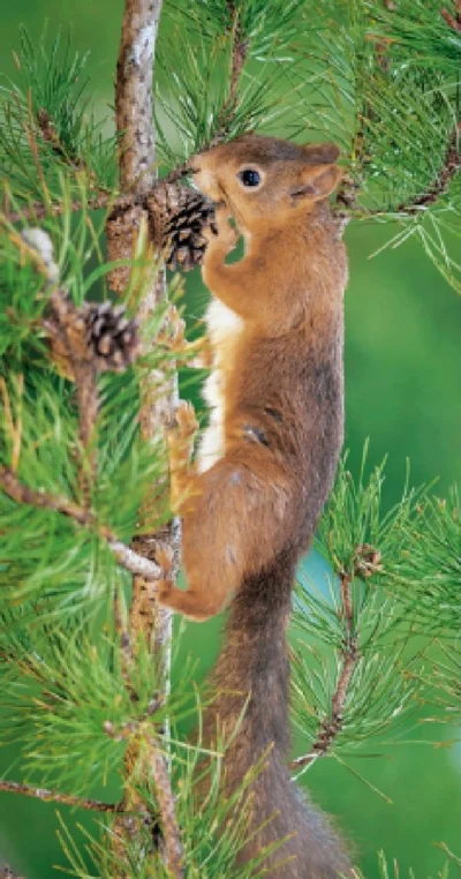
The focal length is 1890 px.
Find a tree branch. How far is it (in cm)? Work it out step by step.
Pixel: (342, 682)
Edges: (305, 767), (349, 576)
Apparent size = √((349 - 305)² + (767 - 576)²) = 196 px
Actual size ≈ 10.2 cm
Depth = focal length · actual size / apparent size = 1890 · 10.2 / 196 = 98.4 cm
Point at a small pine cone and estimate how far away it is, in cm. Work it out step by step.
Pixel: (180, 224)
Edges: (173, 183), (187, 270)
Apparent size = √((187 - 173)² + (270 - 183)²) = 88 px
Actual size ≈ 4.1 cm
Depth = focal length · actual size / apparent size = 1890 · 4.1 / 88 = 88.1 cm
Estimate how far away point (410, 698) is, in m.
0.964
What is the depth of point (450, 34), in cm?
80.3
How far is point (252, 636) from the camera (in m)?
0.897
